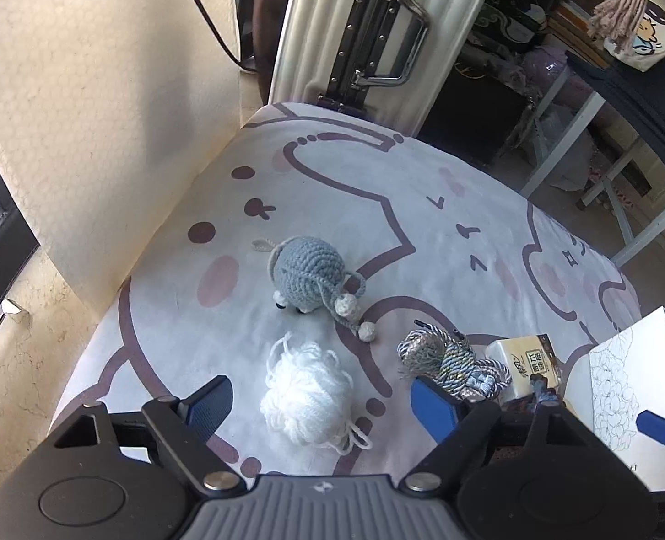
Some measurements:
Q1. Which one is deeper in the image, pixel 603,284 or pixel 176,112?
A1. pixel 603,284

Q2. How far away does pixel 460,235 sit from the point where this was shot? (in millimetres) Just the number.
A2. 351

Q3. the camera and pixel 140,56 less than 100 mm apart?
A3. No

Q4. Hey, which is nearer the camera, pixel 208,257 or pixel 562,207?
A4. pixel 208,257

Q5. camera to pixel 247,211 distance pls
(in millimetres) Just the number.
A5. 298

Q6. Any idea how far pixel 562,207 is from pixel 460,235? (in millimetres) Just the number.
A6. 797

